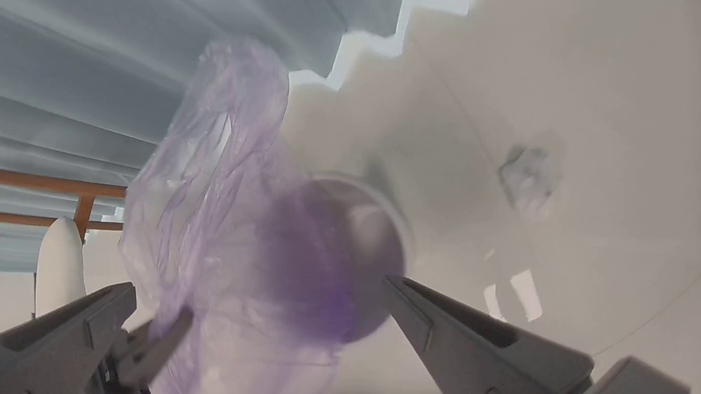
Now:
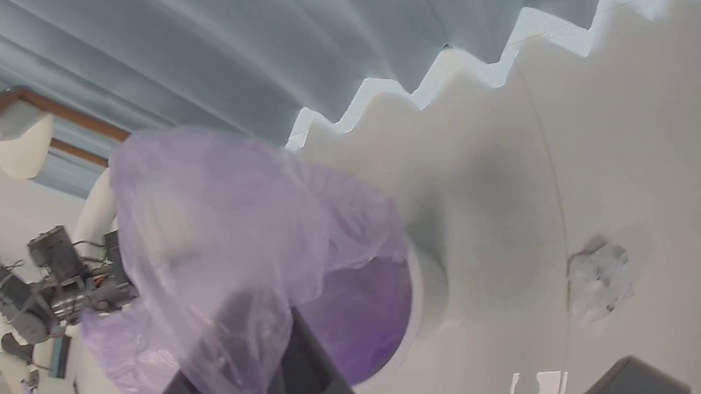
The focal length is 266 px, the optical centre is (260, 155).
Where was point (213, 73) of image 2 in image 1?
[137, 100]
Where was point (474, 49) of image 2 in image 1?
[372, 28]
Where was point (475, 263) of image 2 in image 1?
[424, 201]
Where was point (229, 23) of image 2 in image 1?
[150, 47]
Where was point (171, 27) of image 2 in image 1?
[86, 62]
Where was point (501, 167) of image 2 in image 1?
[419, 119]
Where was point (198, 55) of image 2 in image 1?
[118, 85]
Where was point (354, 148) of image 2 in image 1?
[287, 139]
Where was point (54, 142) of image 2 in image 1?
out of view
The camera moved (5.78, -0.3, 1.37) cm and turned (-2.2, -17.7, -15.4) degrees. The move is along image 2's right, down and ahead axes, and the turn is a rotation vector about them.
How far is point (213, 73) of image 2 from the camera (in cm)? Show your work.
Match in image 1: (137, 100)
Lens distortion: too large to triangulate
Depth by eye ≈ 60.9 cm
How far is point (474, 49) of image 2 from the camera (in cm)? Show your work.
Match in image 1: (372, 28)
Lens distortion: too large to triangulate
Depth by eye ≈ 39.0 cm
